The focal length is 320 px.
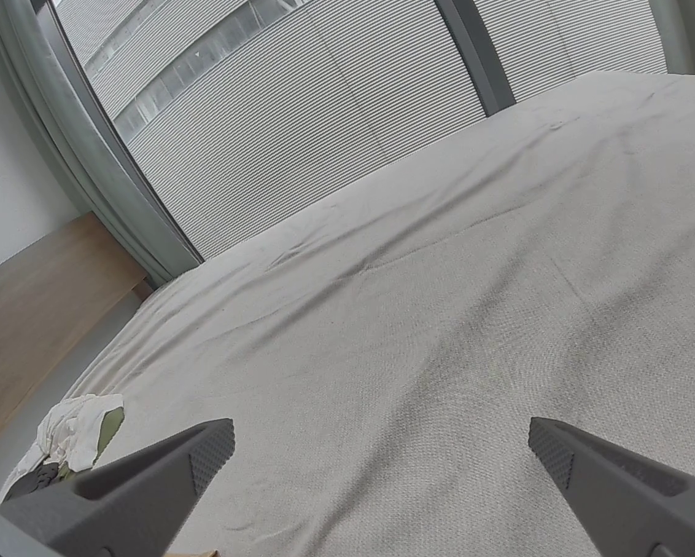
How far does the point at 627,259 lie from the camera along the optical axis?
19.2cm

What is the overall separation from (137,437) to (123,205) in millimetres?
1083

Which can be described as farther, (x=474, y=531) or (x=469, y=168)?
(x=469, y=168)

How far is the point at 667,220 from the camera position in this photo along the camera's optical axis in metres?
0.189

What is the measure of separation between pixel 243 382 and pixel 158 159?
1.215 m

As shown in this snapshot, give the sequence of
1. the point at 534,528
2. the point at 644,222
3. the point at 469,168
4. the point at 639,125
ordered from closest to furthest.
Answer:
1. the point at 534,528
2. the point at 644,222
3. the point at 639,125
4. the point at 469,168

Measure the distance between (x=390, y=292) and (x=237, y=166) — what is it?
1.037 metres

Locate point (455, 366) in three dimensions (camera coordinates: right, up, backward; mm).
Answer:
(78, -65, -220)

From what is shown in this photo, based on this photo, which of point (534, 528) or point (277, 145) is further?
point (277, 145)

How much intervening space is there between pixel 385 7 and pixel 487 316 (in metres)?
1.113

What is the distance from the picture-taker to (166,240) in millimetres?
1245

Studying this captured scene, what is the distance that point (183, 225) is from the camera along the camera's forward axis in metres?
1.305

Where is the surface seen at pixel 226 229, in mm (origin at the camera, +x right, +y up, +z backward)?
(-508, 201, -1282)

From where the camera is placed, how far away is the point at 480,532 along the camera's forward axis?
123 millimetres

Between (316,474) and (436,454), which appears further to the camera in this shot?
(316,474)

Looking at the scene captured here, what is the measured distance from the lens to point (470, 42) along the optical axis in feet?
2.562

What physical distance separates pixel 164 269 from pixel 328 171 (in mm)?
828

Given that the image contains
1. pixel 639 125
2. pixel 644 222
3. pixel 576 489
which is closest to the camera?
pixel 576 489

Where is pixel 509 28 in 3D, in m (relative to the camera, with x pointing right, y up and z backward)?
(0.498, 0.789, -0.748)

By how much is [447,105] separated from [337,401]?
1.071m

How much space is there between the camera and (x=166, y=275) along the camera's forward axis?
4.333ft

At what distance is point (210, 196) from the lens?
1.224 m

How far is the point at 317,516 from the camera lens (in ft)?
0.587
